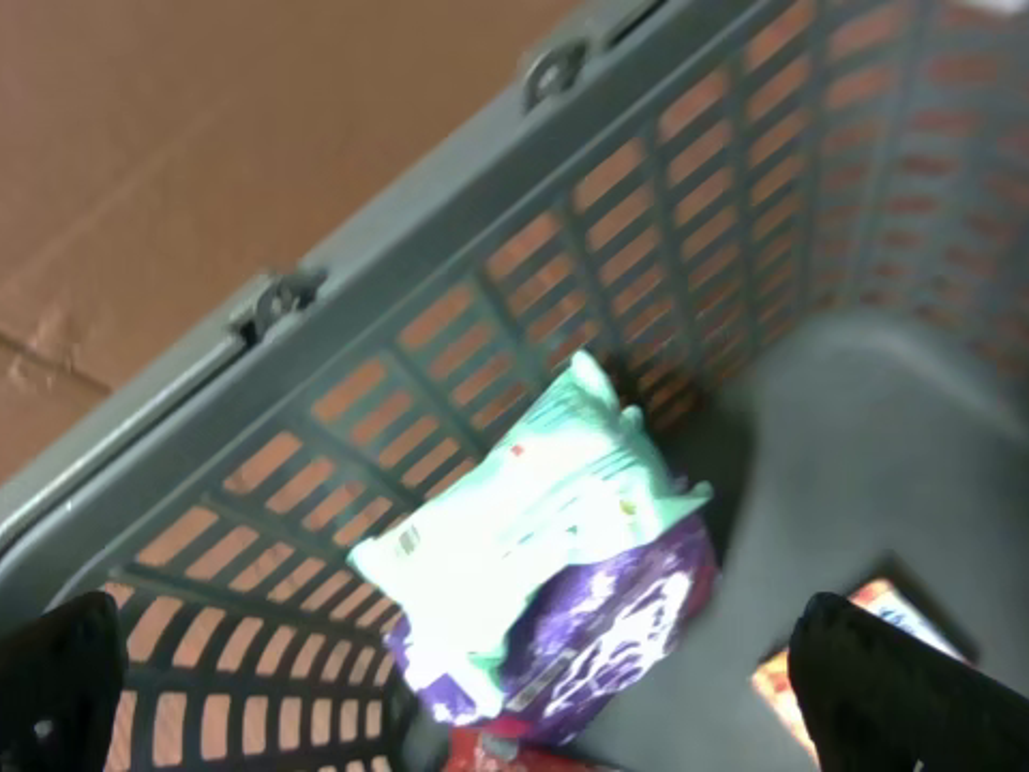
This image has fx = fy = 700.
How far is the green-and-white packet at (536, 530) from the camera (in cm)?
25.7
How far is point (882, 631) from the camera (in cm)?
7.9
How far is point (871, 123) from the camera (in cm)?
26.9
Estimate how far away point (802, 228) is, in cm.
30.6
